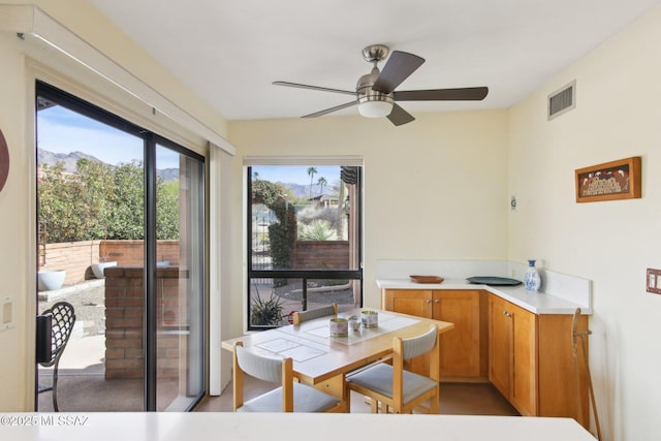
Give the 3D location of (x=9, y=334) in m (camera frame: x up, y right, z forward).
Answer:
(-0.41, -1.17, 1.32)

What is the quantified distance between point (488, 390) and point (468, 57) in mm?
2667

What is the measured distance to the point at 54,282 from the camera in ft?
5.28

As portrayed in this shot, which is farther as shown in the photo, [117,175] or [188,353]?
[188,353]

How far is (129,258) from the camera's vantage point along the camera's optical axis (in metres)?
2.19

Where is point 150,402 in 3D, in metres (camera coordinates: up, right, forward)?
(-1.18, -1.17, 2.36)

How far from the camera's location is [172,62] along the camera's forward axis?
2.31m

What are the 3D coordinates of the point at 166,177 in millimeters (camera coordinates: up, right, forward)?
(314, -1184, 2619)

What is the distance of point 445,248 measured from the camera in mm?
3518

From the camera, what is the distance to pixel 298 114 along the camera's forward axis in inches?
137

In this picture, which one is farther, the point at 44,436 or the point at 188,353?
the point at 188,353

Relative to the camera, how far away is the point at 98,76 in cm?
179

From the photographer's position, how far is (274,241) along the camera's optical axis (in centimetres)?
381

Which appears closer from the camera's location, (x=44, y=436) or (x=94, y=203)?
(x=44, y=436)

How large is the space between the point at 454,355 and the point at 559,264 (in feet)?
3.74

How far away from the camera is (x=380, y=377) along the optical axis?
7.30 feet

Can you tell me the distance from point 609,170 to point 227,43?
234 centimetres

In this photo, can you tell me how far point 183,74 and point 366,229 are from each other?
6.74ft

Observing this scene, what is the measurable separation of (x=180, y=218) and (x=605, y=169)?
2886 mm

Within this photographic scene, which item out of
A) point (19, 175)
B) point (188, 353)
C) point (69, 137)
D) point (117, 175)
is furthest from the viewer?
point (188, 353)

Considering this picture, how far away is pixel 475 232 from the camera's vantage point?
11.4 ft

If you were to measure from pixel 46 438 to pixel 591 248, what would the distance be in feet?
9.00

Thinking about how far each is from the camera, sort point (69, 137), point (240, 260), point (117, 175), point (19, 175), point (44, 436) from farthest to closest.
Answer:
point (240, 260), point (117, 175), point (69, 137), point (19, 175), point (44, 436)
